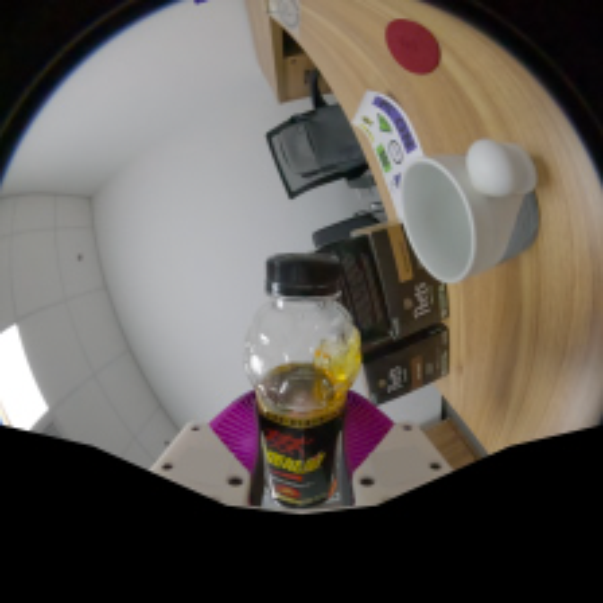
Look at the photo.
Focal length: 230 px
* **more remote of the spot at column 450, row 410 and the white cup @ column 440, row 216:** The spot at column 450, row 410
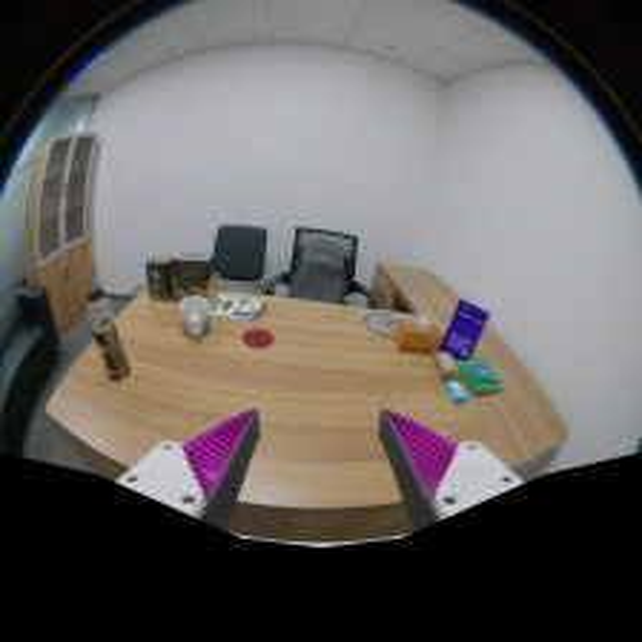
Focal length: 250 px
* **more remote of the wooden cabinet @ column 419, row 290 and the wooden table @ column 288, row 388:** The wooden cabinet
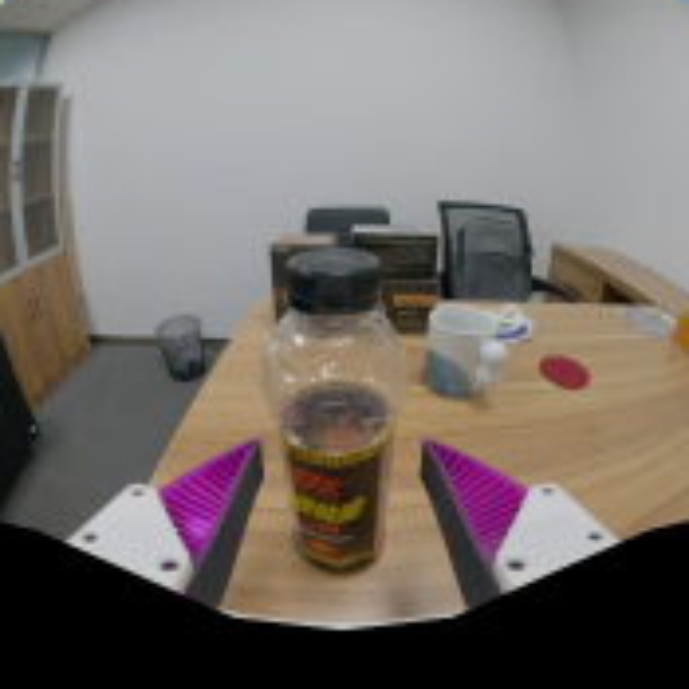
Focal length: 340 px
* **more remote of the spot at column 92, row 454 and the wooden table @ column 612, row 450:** The spot at column 92, row 454
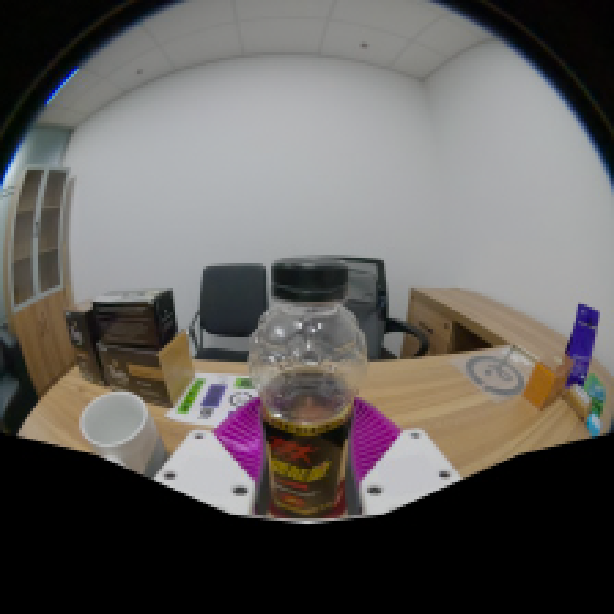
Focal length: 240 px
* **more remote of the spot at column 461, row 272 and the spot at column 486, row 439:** The spot at column 461, row 272
